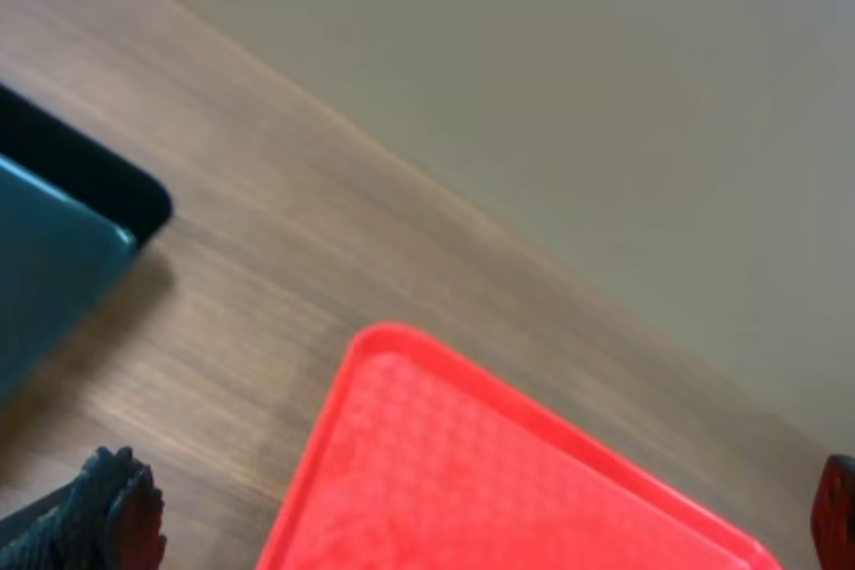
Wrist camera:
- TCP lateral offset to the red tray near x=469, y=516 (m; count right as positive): -0.009
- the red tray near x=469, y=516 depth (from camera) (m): 0.380
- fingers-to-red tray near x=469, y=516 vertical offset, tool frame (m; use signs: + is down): 0.227
